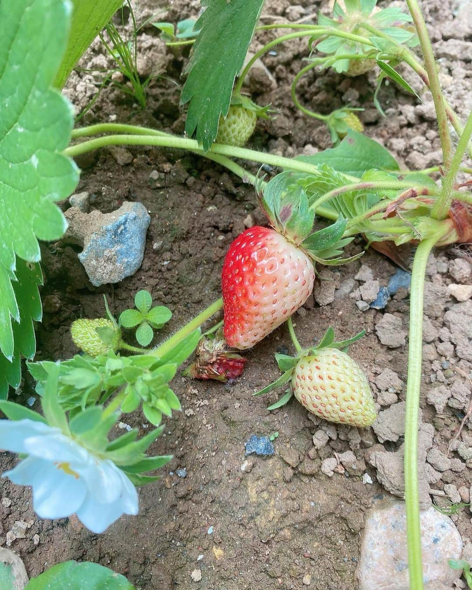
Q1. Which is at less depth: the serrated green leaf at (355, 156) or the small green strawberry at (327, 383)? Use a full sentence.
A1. In the depth comparison of the serrated green leaf at (355, 156) and the small green strawberry at (327, 383), the closer one is the small green strawberry.

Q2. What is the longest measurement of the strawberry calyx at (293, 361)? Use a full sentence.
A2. Along its longest axis, the strawberry calyx at (293, 361) measures 1.3 inches.

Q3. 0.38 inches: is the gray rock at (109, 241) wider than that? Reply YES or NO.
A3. YES.

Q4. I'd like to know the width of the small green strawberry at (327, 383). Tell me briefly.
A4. The small green strawberry at (327, 383) is roughly 0.9 inches across.

